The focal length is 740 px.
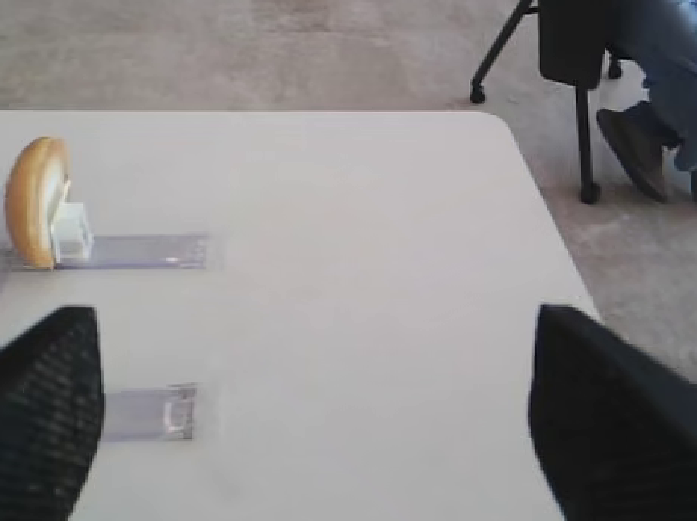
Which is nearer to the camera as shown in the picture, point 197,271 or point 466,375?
point 466,375

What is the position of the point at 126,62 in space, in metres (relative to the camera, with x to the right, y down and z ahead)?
(-0.696, -0.619, 2.250)

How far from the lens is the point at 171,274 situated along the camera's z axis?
21.97 inches

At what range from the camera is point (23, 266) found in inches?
21.71

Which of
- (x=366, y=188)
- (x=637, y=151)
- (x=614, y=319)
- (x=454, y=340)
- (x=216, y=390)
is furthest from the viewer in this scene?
(x=637, y=151)

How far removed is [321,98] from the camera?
2172mm

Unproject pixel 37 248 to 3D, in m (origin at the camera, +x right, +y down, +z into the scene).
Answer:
(-0.217, -0.008, 0.509)

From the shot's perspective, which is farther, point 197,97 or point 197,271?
point 197,97

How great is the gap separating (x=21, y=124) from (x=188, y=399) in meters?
0.37

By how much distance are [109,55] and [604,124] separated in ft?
4.93

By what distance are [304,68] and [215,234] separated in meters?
1.81

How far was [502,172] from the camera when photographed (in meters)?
0.69

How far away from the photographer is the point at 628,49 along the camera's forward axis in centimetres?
175.8

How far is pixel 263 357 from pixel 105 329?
0.370 ft

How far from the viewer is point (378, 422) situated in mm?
477

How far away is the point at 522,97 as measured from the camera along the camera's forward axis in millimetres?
2324

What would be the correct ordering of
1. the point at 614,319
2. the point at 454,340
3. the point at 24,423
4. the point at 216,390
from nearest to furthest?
1. the point at 24,423
2. the point at 216,390
3. the point at 454,340
4. the point at 614,319

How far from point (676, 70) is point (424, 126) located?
122.3 cm

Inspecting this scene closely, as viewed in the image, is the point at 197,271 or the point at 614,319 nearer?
the point at 197,271

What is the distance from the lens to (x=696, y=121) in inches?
71.10

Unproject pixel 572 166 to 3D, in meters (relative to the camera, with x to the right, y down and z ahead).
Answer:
(0.620, -0.261, 2.064)

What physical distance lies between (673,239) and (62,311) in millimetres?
1949

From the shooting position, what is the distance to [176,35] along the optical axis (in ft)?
7.91
